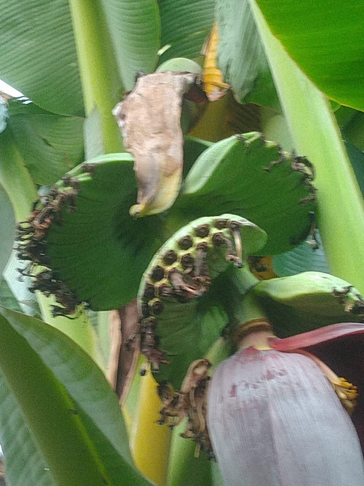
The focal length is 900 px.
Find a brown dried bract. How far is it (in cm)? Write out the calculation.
Location: (155, 136)
Edge pixels: (152, 214), (157, 72)
Size in the image = √((157 − 152)² + (214 − 72)²) = 142 px
Real size ≈ 12.3 cm
Distance from the camera = focal length × real size / size in the image = 900 × 12.3 / 142 = 78.0 cm
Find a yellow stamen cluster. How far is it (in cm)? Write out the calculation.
Location: (345, 394)
Edge pixels: (338, 378), (353, 410)
Size in the image = √((353 − 338)² + (410 − 378)²) = 35 px
Real size ≈ 2.7 cm
Distance from the camera = focal length × real size / size in the image = 900 × 2.7 / 35 = 69.4 cm
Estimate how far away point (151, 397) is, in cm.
87.1
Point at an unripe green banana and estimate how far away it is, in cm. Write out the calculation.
Location: (188, 289)
Edge pixels: (152, 368), (226, 214)
Size in the image = √((226 − 152)² + (368 − 214)²) = 171 px
Real size ≈ 13.3 cm
Distance from the camera = focal length × real size / size in the image = 900 × 13.3 / 171 = 70.0 cm
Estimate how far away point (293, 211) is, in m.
0.830
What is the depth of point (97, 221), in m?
0.815
